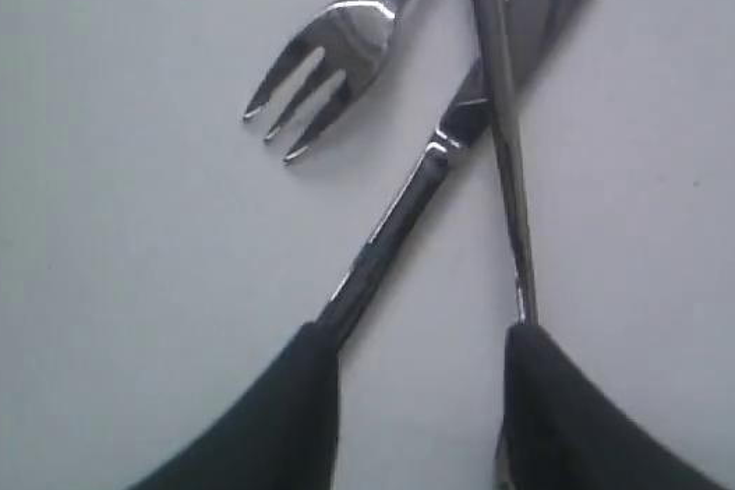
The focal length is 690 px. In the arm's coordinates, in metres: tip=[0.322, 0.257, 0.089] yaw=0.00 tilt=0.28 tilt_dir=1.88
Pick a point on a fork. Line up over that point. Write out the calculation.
Fork: pixel (317, 74)
Spot straight below the gripper: (440, 318)
Offset right in the picture: about -0.037 m
Offset up in the picture: about 0.068 m
Picture right, in the arm's axes = (cos(yaw), sin(yaw)) = (cos(0.00), sin(0.00)) = (1.000, 0.000)
Picture up, in the arm's axes = (-sin(yaw), cos(yaw)) = (0.000, 1.000)
Move = offset right * picture right + offset up * picture up = -0.037 * (1.000, 0.000) + 0.068 * (0.000, 1.000) = (-0.037, 0.068) m
New position = tip + move = (0.322, 0.257) + (-0.037, 0.068) = (0.285, 0.325) m
Length of the move = sqrt((-0.037)^2 + 0.068^2) = 0.077 m
Already lined up (within 0.02 m)? 0.077 >= 0.02, so no
